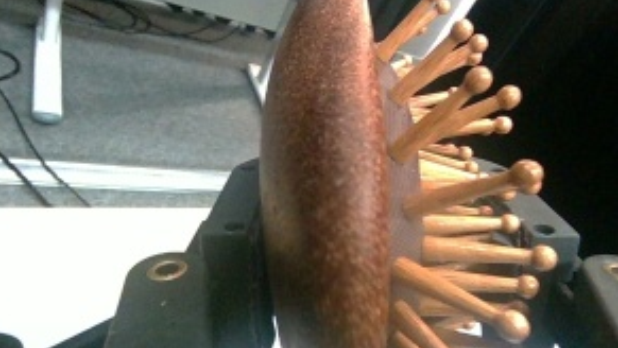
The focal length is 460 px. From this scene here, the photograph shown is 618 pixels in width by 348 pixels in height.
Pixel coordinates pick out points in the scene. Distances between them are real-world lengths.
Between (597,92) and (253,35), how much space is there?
1.499 m

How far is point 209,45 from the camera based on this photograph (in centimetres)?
193.7

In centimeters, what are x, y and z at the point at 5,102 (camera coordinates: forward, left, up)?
(125.3, 80.9, 19.0)

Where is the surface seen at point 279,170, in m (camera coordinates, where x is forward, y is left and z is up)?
(0.075, 0.005, 0.000)

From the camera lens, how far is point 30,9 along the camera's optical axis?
5.221ft

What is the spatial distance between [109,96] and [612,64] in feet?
4.685

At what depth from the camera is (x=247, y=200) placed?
91 millimetres

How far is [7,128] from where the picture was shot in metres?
1.194

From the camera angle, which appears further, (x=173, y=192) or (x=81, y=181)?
(x=173, y=192)

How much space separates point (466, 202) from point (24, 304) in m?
0.292

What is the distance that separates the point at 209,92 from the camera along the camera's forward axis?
1.691 meters

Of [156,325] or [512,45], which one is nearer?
[156,325]

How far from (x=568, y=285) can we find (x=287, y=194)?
0.169 ft

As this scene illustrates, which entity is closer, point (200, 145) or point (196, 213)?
point (196, 213)

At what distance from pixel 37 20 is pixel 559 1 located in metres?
1.633

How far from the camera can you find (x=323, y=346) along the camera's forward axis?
6.8 centimetres

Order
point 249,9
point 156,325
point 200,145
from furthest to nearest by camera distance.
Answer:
point 249,9
point 200,145
point 156,325

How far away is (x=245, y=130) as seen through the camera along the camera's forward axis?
1.611 m

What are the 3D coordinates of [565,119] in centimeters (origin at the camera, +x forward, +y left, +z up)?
(123.0, -70.2, 14.8)

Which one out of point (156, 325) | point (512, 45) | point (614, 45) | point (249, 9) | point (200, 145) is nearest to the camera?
point (156, 325)

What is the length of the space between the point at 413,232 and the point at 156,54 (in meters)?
1.801

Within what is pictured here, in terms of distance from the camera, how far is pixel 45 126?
1.252 metres

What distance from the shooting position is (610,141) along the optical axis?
1.127 m
